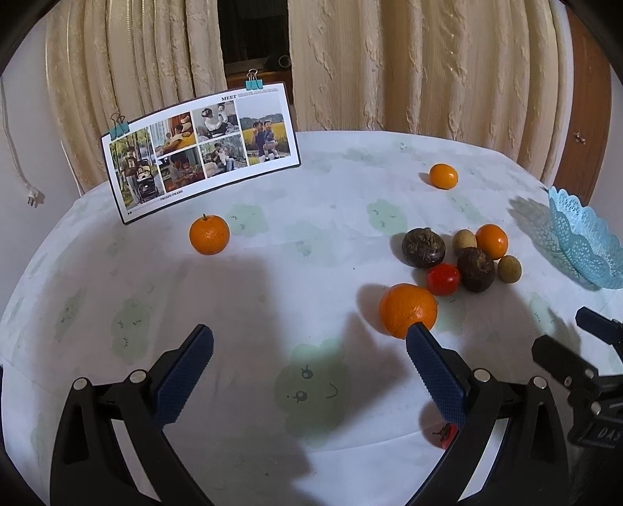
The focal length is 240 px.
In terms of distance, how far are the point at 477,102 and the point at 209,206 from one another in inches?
36.61

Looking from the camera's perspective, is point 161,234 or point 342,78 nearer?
point 161,234

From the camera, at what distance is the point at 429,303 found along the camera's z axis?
0.429 ft

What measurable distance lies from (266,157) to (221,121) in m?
0.090

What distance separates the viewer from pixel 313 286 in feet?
0.605

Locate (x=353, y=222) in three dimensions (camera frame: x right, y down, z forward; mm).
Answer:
(47, -36, 244)

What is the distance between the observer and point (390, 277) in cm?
18.7

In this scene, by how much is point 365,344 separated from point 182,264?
179 mm

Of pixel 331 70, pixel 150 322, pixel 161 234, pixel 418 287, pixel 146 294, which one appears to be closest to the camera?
pixel 418 287

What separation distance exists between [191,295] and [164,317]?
0.030m

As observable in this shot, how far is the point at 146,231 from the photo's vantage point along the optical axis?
0.850ft

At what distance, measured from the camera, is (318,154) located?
39.1 cm

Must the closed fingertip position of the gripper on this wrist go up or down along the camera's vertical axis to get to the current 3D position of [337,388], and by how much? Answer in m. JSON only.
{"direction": "down", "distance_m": 0.043}

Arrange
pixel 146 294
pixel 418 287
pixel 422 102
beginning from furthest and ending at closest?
pixel 422 102 > pixel 146 294 > pixel 418 287

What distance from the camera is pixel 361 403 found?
0.118m

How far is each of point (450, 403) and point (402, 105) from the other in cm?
73.2

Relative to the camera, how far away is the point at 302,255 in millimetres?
211

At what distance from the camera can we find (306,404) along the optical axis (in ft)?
0.391

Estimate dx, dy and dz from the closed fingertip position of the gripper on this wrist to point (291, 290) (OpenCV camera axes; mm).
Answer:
(-13, -9, 53)

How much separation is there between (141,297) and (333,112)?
0.654 meters

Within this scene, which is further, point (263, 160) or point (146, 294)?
point (263, 160)

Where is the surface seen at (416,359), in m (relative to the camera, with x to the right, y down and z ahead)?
(0.050, 0.047, 0.095)

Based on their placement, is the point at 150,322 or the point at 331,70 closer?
the point at 150,322

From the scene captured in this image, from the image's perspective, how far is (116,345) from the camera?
0.142 m

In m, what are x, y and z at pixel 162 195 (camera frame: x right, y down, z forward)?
(-0.211, -0.089, 0.291)

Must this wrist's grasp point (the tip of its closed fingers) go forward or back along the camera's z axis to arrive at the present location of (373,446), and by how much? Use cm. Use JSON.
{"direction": "back", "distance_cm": 3.3}

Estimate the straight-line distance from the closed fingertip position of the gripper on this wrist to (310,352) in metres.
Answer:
0.030
